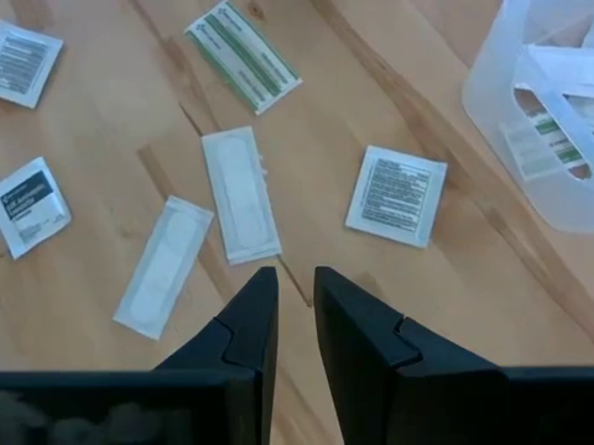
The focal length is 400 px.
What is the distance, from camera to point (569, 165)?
25.6cm

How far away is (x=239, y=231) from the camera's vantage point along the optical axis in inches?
10.23

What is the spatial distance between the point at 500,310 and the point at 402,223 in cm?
7.6

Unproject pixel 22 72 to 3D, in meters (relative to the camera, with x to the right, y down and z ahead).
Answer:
(-0.204, -0.112, 0.280)

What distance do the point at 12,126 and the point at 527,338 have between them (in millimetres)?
371

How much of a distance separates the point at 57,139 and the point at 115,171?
0.053 metres

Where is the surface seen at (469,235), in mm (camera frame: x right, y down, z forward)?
(106, 8, 256)

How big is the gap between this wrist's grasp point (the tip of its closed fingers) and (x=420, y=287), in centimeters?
16.1

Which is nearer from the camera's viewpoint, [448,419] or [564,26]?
[448,419]

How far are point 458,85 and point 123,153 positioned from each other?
0.762 feet

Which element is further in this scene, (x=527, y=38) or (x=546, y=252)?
(x=527, y=38)

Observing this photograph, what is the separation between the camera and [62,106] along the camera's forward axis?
0.279 metres

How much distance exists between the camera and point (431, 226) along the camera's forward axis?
0.841ft

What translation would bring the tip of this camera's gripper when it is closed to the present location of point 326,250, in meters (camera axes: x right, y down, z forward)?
(0.016, 0.000, 0.147)

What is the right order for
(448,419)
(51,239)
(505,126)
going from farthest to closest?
(51,239)
(505,126)
(448,419)

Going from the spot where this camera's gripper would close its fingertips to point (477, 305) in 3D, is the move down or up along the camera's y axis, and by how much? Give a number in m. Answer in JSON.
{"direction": "down", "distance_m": 0.032}

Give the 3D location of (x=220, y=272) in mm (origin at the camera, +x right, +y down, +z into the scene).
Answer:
(-49, 32, 256)

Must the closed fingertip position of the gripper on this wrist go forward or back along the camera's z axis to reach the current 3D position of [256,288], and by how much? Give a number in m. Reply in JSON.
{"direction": "back", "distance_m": 0.020}

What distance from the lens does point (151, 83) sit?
28.0cm

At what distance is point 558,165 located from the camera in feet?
0.693

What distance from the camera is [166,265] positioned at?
25.8 centimetres

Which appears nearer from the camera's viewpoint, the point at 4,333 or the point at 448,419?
the point at 448,419

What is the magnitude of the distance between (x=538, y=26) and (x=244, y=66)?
0.198 meters

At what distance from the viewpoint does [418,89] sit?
274 millimetres

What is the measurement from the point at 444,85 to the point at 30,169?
0.293 metres

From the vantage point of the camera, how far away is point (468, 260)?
0.253 meters

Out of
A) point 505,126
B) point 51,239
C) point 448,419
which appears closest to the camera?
point 448,419
